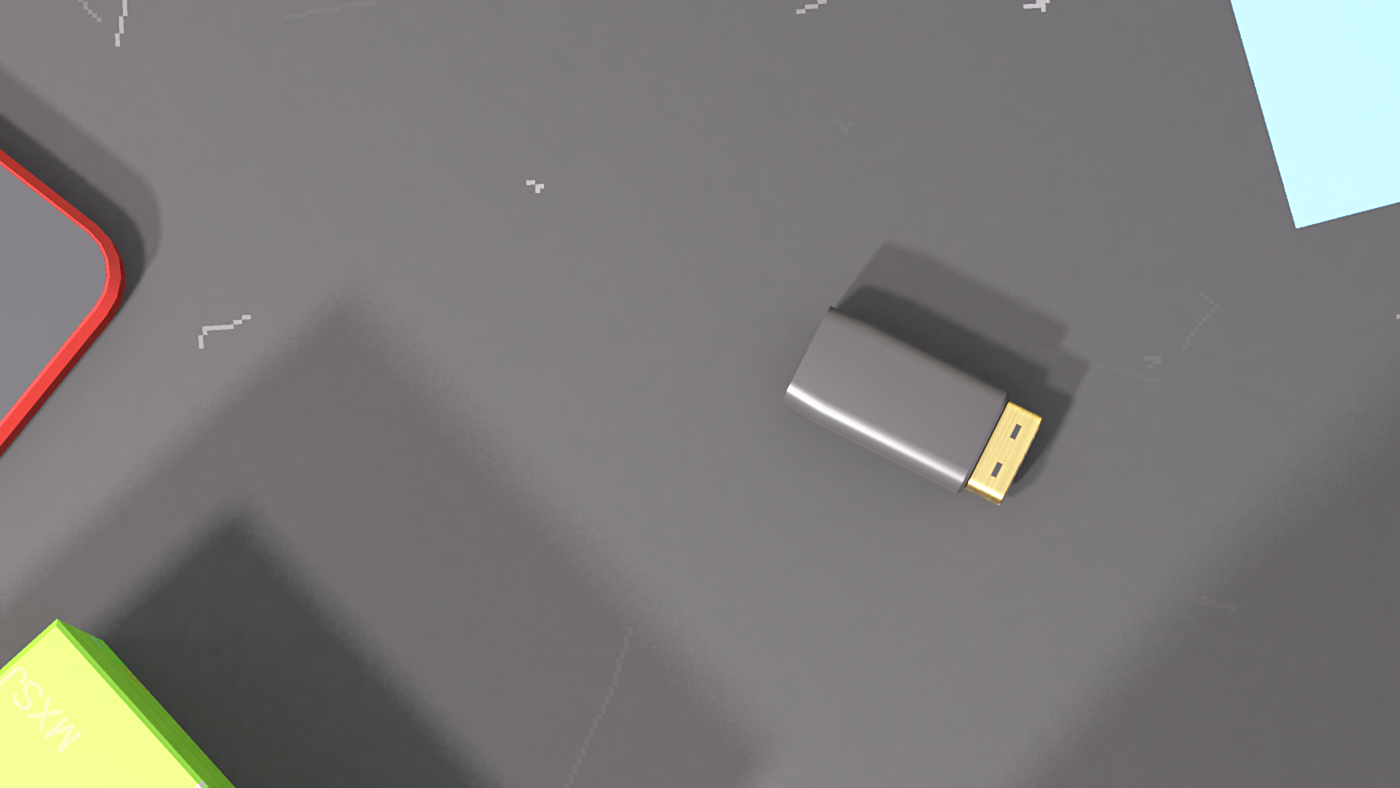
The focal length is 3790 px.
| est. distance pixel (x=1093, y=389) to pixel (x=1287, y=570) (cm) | 4.1 |
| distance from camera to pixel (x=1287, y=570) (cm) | 58.6 |
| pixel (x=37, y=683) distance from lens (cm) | 54.0 |
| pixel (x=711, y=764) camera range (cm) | 58.2 |
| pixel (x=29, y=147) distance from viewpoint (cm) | 59.6 |
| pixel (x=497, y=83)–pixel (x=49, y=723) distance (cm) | 12.7 |
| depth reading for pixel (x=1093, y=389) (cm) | 59.0 |
